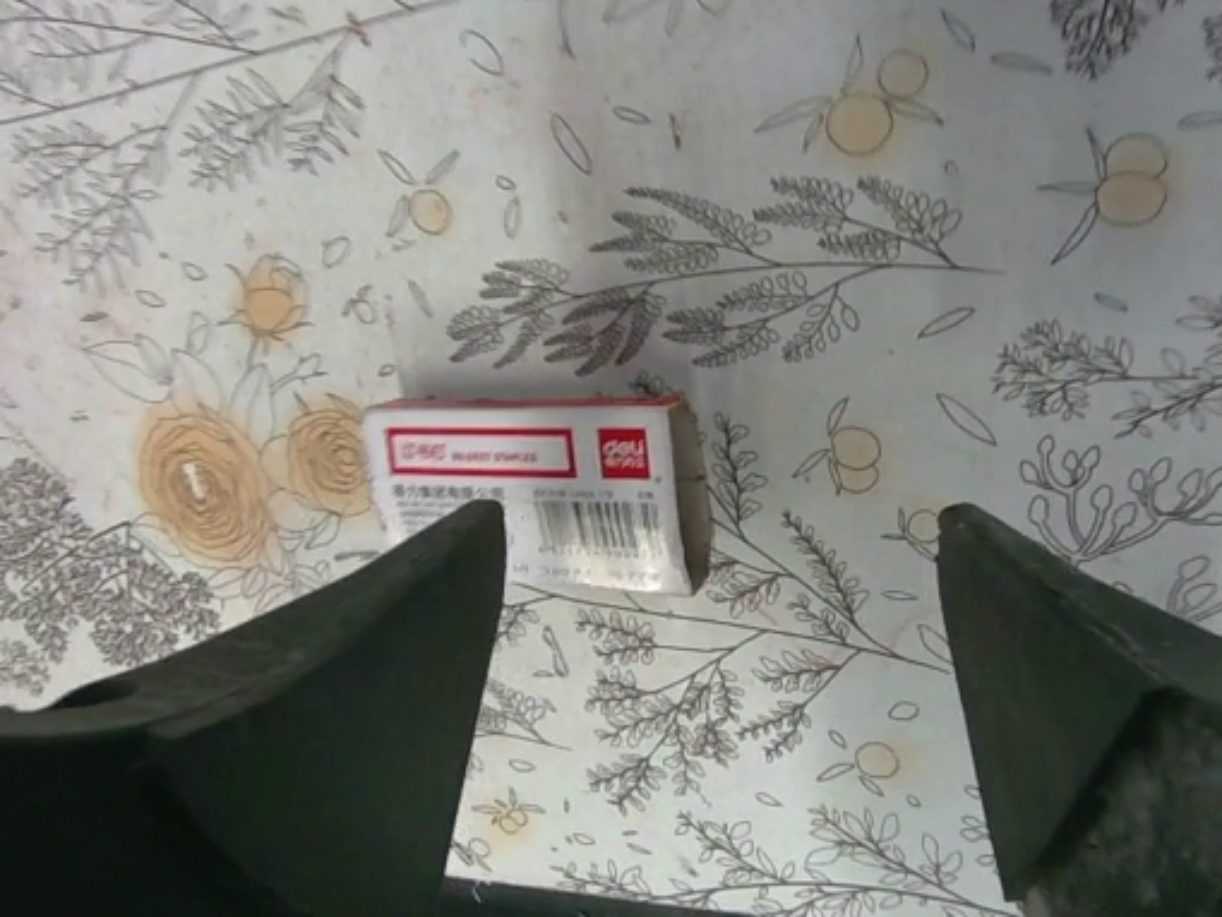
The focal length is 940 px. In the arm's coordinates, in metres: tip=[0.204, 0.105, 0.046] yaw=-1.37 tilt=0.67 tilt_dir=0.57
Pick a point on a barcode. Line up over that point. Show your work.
Barcode: at (574, 526)
Going straight down, the gripper lands at: (778, 456)
Offset right in the image ≈ -0.035 m
Offset up in the image ≈ -0.012 m
Image right, in the arm's axes = (cos(yaw), sin(yaw)) = (cos(-1.37), sin(-1.37)) = (0.199, -0.980)
Image up, in the arm's axes = (-sin(yaw), cos(yaw)) = (0.980, 0.199)
Move = offset right * image right + offset up * image up = -0.035 * (0.199, -0.980) + (-0.012) * (0.980, 0.199) = (-0.019, 0.032) m
New position = tip + move = (0.204, 0.105) + (-0.019, 0.032) = (0.185, 0.137) m
Distance to move = sqrt((-0.019)^2 + 0.032^2) = 0.037 m
Lined up before the move (within 0.02 m)? 0.037 >= 0.02, so no
